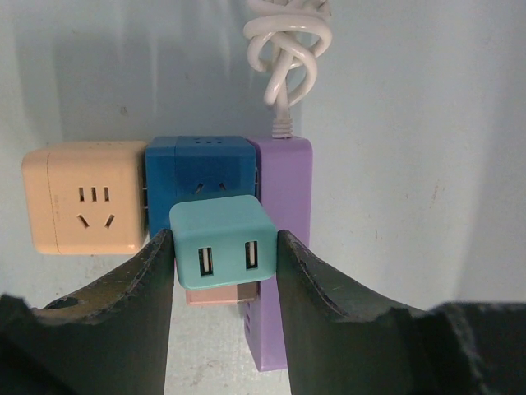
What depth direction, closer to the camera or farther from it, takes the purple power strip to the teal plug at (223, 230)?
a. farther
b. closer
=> b
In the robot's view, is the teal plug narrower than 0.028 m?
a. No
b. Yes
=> a
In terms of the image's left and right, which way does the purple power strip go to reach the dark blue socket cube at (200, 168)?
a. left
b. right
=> a
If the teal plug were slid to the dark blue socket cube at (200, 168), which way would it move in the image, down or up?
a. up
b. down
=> a
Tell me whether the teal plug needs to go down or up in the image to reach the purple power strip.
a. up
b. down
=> a
